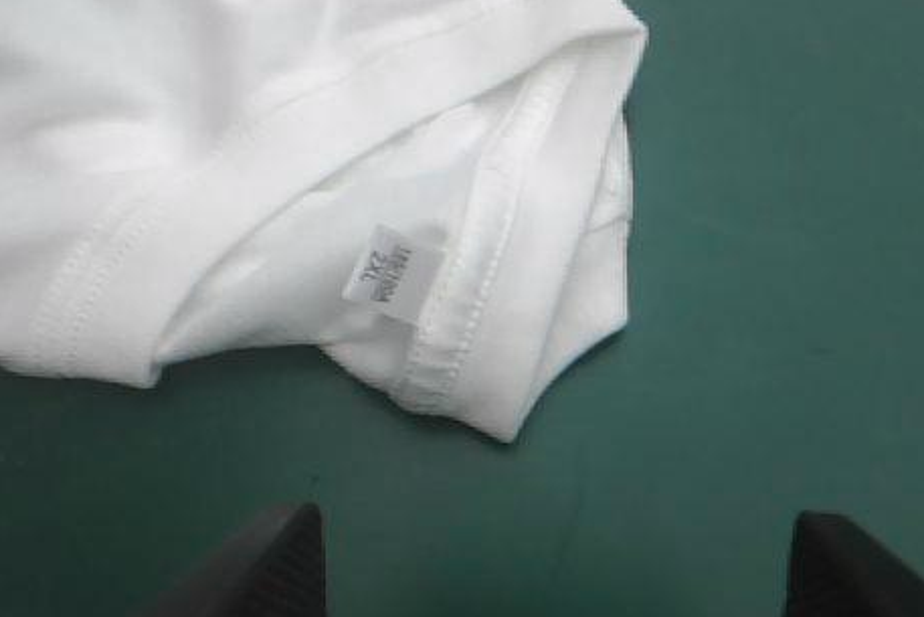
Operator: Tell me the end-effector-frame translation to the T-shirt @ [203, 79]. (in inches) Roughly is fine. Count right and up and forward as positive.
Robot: (-3, +2, +5)
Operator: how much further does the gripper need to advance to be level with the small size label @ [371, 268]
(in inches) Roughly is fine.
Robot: 3
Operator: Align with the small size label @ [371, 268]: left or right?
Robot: left
